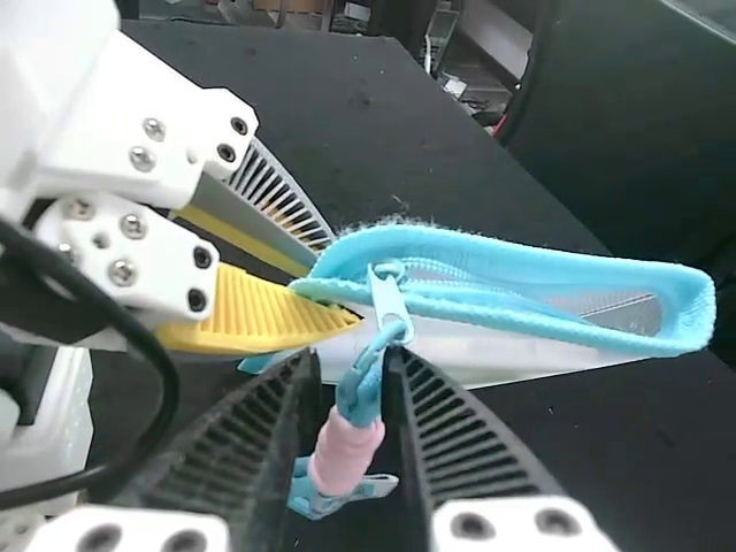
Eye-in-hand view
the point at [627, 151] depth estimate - 28.5 inches
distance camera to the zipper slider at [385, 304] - 5.7 inches
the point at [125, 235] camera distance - 4.5 inches
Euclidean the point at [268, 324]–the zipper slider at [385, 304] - 1.3 inches
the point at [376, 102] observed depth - 23.7 inches
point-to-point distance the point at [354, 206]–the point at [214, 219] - 11.2 inches
